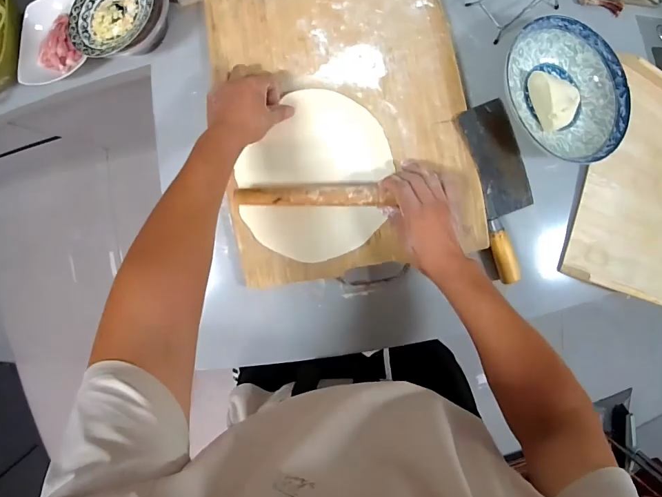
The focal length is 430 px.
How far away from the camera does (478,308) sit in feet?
1.546

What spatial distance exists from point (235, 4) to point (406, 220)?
16.18 inches

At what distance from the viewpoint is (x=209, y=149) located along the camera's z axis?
0.420 meters

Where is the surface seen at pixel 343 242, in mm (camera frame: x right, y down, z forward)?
(17, -8, 585)

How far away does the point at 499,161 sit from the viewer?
22.89 inches

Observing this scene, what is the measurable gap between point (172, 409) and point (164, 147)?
1.449 ft

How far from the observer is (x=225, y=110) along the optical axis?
0.459 meters

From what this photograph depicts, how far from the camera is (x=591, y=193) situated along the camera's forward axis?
0.594 m

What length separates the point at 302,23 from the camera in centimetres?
55.5

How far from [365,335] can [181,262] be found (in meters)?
0.367

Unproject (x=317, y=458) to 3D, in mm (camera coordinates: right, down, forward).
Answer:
(-11, 165, 303)

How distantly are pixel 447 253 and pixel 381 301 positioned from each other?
16.0cm

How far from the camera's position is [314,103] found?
0.567 meters

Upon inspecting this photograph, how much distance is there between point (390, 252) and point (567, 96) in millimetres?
362

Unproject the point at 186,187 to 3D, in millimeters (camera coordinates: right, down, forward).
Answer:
(-138, -57, 385)

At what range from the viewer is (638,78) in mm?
568

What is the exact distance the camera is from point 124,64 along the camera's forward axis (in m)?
0.568
